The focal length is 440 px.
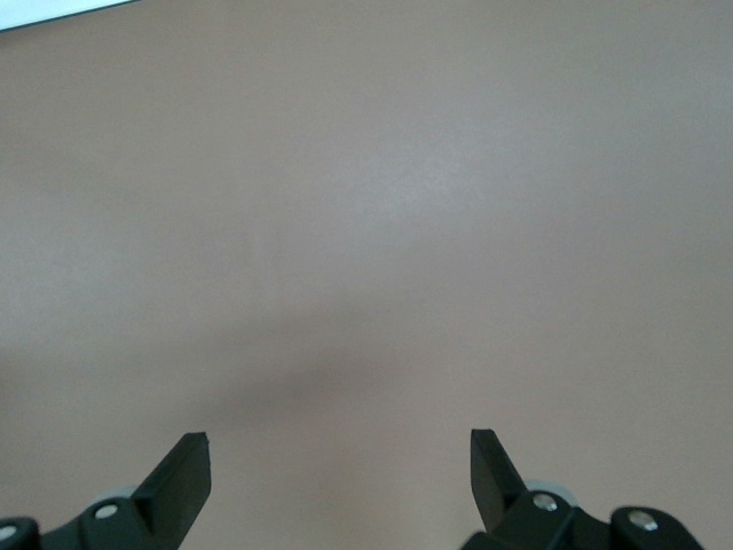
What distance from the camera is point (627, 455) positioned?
0.645 meters

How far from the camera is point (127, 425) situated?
2.104ft

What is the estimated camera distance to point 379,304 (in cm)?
62.6

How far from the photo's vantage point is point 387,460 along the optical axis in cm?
64.6

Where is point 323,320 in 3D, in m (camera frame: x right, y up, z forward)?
(-0.065, -0.061, 0.629)

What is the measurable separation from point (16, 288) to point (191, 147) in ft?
1.057

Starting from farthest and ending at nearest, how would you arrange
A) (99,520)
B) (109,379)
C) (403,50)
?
(109,379) → (403,50) → (99,520)

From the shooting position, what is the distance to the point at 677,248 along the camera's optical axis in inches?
24.17

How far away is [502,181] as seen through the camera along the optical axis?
607 mm

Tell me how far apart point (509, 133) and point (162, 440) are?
0.658 meters

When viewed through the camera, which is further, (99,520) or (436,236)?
(436,236)

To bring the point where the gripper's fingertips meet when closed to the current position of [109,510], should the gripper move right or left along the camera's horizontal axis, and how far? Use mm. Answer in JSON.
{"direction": "left", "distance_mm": 51}

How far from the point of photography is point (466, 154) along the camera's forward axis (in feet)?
1.981

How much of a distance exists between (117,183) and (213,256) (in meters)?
0.164

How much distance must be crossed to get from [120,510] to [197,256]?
21.69 inches

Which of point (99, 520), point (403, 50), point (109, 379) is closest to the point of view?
point (99, 520)

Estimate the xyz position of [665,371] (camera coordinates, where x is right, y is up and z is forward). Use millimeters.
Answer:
(428, -137, 633)

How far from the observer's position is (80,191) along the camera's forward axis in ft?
1.995

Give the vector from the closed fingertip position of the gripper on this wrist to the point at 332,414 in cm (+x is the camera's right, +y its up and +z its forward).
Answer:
(-4.2, -13.9, 47.7)

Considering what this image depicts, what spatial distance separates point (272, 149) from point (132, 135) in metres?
0.192

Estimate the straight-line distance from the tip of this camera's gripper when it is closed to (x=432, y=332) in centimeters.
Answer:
47.7

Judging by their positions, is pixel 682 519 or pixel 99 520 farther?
pixel 682 519

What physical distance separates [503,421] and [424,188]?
35.2 centimetres

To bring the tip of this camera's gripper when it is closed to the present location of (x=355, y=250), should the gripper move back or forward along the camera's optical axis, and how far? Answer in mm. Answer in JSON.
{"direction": "forward", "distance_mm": 456}

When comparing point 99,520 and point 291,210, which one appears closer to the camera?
point 99,520

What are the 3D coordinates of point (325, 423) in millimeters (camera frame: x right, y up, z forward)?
(-63, -212, 642)

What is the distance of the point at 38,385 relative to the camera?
0.635 metres
